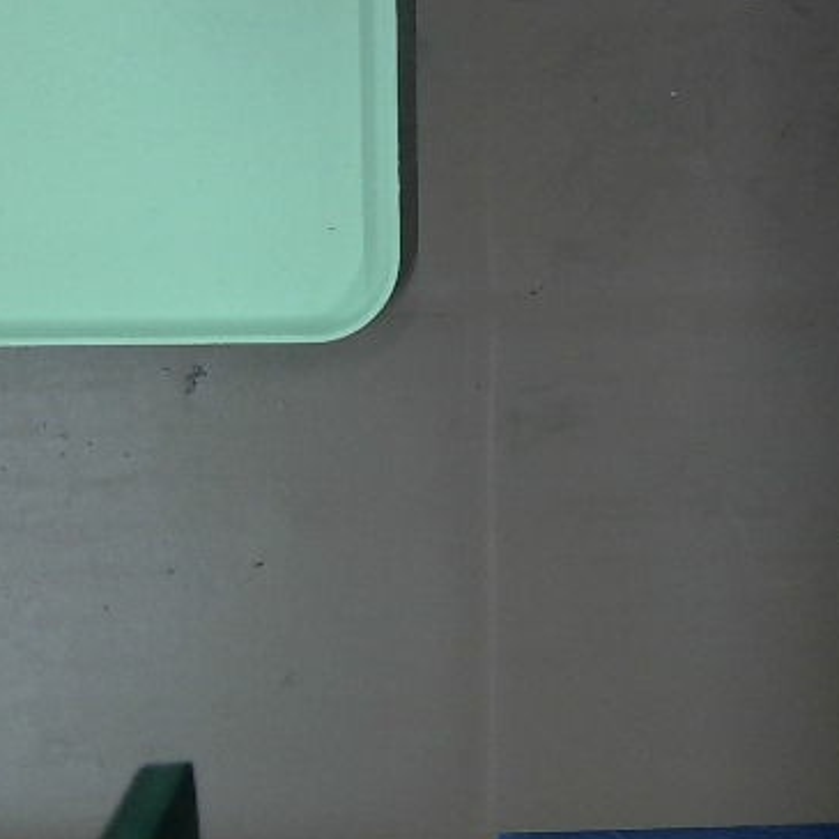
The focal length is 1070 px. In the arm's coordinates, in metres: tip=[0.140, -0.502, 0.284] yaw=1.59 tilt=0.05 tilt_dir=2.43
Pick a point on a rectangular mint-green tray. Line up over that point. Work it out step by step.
Rectangular mint-green tray: pixel (31, 95)
Spot straight below the gripper: (447, 486)
Error right in the picture ≈ -0.159 m
Error up in the picture ≈ 0.161 m
Picture right, in the arm's axes = (cos(yaw), sin(yaw)) = (cos(1.59), sin(1.59)) = (-0.019, 1.000)
Picture up, in the arm's axes = (-sin(yaw), cos(yaw)) = (-1.000, -0.019)
Move = error right × picture right + error up × picture up = -0.159 × (-0.019, 1.000) + 0.161 × (-1.000, -0.019) = (-0.158, -0.162) m
Goal = tip + move = (0.140, -0.502) + (-0.158, -0.162) = (-0.018, -0.664) m
Distance to move = √((-0.158)² + (-0.162)²) = 0.226 m
Lined up before moving (within 0.02 m)? 0.226 ≥ 0.02, so no
